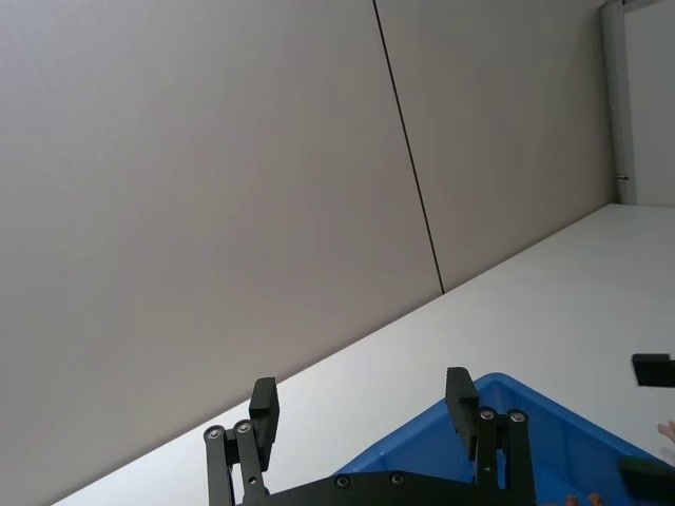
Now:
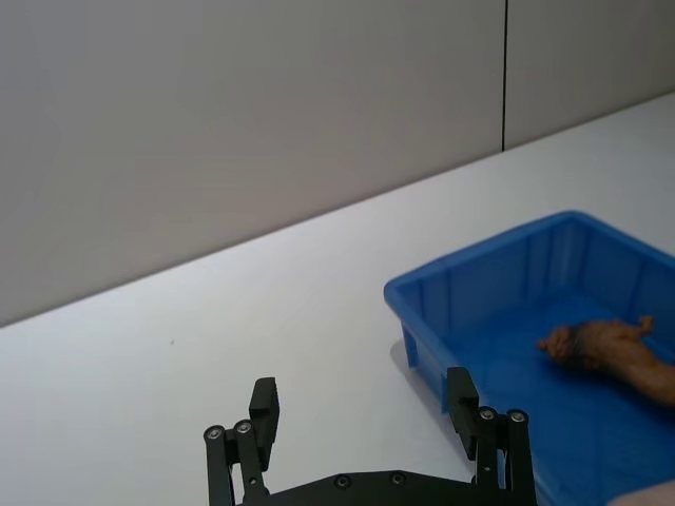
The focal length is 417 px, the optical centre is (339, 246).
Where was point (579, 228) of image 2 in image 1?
[503, 390]
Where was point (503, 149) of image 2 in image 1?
[443, 291]
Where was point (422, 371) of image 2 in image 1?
out of view
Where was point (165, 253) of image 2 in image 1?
[111, 454]
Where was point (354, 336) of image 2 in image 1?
out of view
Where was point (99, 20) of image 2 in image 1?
[45, 247]
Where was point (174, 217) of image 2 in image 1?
[121, 414]
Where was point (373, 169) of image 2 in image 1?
[321, 331]
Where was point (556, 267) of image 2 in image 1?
hidden
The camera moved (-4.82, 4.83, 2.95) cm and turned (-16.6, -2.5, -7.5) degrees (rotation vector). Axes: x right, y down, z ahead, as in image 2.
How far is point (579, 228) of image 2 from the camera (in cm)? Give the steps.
Match in image 1: (503, 390)
Lens distortion: small
Without the rotation = (503, 390) rotated by (16.6, 2.5, 7.5) degrees = (502, 285)
Parallax in x = 502 - 579 = -77 px
Pixels from centre = 502 - 339 = 163 px
Depth = (focal length * move right - pixels from centre * move ahead) / parallax = (417 * (-4.82) - 163 * 2.95) / (-77) = (-2009.94 - 480.85) / (-77) = -2490.79 / (-77) = 32.3 cm
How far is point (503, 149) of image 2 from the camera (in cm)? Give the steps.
Match in image 1: (443, 291)
Lens distortion: small
Without the rotation = (443, 291) rotated by (16.6, 2.5, 7.5) degrees = (464, 184)
Parallax in x = 464 - 503 = -39 px
Pixels from centre = 464 - 339 = 125 px
Depth = (focal length * move right - pixels from centre * move ahead) / parallax = (417 * (-4.82) - 125 * 2.95) / (-39) = (-2009.94 - 368.75) / (-39) = -2378.69 / (-39) = 61.0 cm
